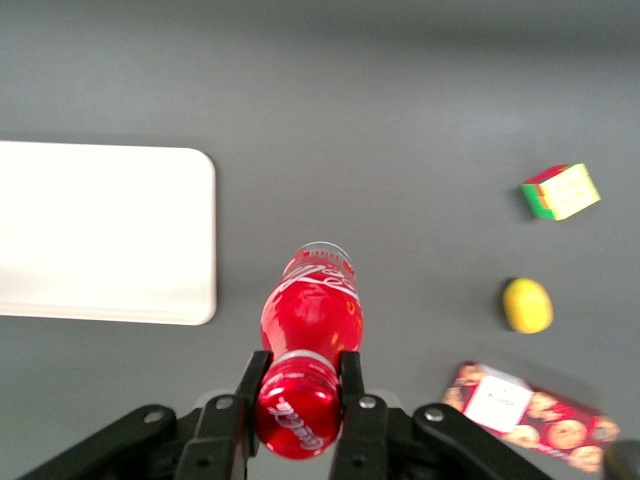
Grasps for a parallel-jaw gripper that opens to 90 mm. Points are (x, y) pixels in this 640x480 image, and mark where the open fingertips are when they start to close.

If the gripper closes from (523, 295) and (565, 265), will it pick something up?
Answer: No

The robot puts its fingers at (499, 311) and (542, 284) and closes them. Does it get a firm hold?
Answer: Yes

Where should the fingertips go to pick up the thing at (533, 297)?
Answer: [[496, 298], [551, 307]]

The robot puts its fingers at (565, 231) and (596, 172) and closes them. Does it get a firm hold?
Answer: No

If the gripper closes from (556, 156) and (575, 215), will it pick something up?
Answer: Yes

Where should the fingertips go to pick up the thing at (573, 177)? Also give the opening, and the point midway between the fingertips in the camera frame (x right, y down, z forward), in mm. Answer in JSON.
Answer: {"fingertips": [[554, 222], [556, 159]], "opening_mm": 87, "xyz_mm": [321, -69, 533]}

